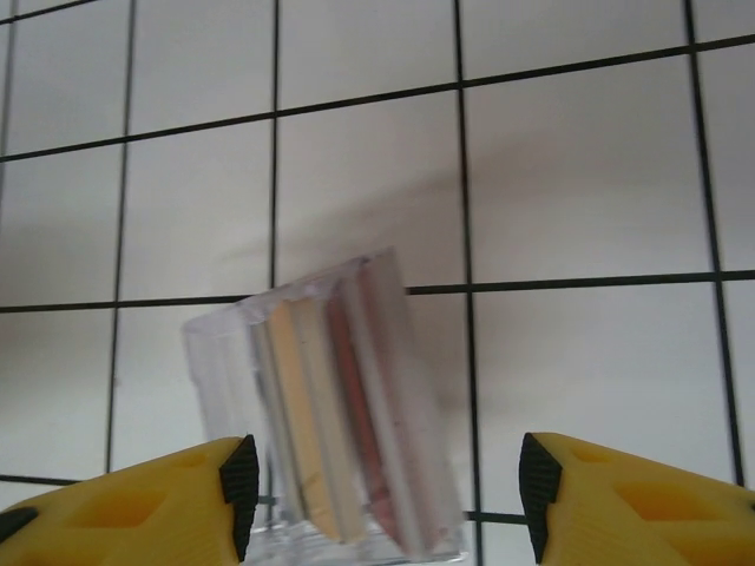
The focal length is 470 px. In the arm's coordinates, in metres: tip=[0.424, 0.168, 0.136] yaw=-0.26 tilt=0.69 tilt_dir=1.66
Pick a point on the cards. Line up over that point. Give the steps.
Cards: pixel (336, 430)
Going straight down, the gripper lands at: (459, 410)
Offset right in the image ≈ -0.035 m
Offset up in the image ≈ -0.002 m
Image right, in the arm's axes = (cos(yaw), sin(yaw)) = (cos(-0.26), sin(-0.26)) = (0.966, -0.257)
Image up, in the arm's axes = (-sin(yaw), cos(yaw)) = (0.257, 0.966)
Move = offset right × image right + offset up × image up = -0.035 × (0.966, -0.257) + (-0.002) × (0.257, 0.966) = (-0.034, 0.007) m
Target = tip + move = (0.424, 0.168) + (-0.034, 0.007) = (0.390, 0.175) m
Length of the move = √((-0.034)² + 0.007²) = 0.035 m
Already lined up (within 0.02 m)? 0.035 ≥ 0.02, so no
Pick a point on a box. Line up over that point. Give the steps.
Box: pixel (320, 413)
Going straight down, the gripper lands at: (459, 410)
Offset right in the image ≈ -0.040 m
Offset up in the image ≈ 0.004 m
Image right, in the arm's axes = (cos(yaw), sin(yaw)) = (cos(-0.26), sin(-0.26)) = (0.966, -0.257)
Image up, in the arm's axes = (-sin(yaw), cos(yaw)) = (0.257, 0.966)
Move = offset right × image right + offset up × image up = -0.040 × (0.966, -0.257) + 0.004 × (0.257, 0.966) = (-0.038, 0.014) m
Target = tip + move = (0.424, 0.168) + (-0.038, 0.014) = (0.386, 0.182) m
Length of the move = √((-0.038)² + 0.014²) = 0.040 m
Already lined up (within 0.02 m)? 0.040 ≥ 0.02, so no
